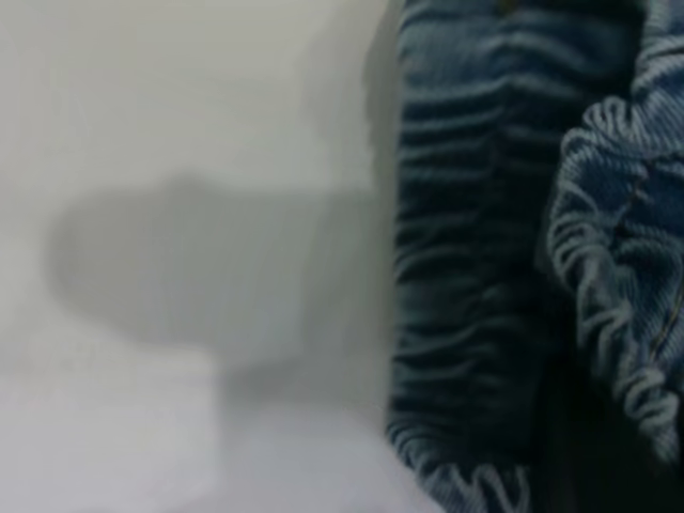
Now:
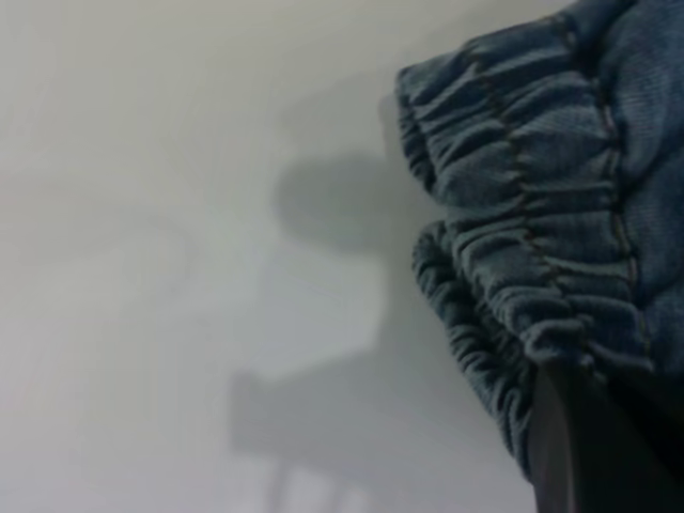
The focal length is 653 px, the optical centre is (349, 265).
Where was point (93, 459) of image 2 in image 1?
out of view
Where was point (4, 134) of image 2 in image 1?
out of view
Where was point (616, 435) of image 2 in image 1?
on the gripper
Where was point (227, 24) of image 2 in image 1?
out of view
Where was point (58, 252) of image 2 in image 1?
out of view
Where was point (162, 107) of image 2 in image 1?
out of view
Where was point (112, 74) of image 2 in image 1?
out of view
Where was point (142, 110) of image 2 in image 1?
out of view
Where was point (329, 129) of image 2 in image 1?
out of view
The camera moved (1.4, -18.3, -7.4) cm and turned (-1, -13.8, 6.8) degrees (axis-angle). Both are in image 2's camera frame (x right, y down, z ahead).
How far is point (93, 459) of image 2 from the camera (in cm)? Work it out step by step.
Same point in image 1: out of view, so can't triangulate
Depth ≈ 20.6 cm
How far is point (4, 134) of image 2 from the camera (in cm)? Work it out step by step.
Same point in image 1: out of view, so can't triangulate
Depth ≈ 21.0 cm
